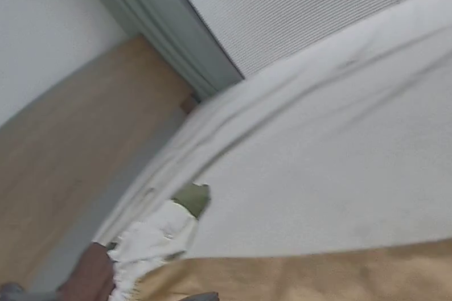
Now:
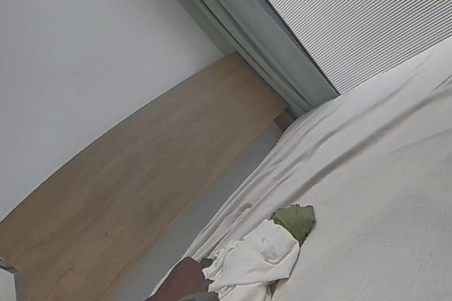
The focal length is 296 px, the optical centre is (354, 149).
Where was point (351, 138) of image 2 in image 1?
[248, 121]
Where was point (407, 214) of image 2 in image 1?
[285, 186]
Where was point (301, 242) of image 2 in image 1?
[197, 218]
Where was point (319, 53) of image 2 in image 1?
[225, 37]
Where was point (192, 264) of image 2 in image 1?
[99, 248]
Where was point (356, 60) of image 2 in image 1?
[265, 44]
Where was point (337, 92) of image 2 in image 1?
[242, 76]
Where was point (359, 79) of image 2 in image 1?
[264, 64]
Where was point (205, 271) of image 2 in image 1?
[111, 253]
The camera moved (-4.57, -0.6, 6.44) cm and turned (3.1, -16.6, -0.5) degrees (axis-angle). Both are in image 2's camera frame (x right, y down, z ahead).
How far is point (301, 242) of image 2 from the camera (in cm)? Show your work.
In image 1: (197, 218)
Lens distortion: too large to triangulate
Estimated depth ≈ 48.8 cm
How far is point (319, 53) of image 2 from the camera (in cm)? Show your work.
In image 1: (225, 37)
Lens distortion: too large to triangulate
Estimated depth ≈ 137.4 cm
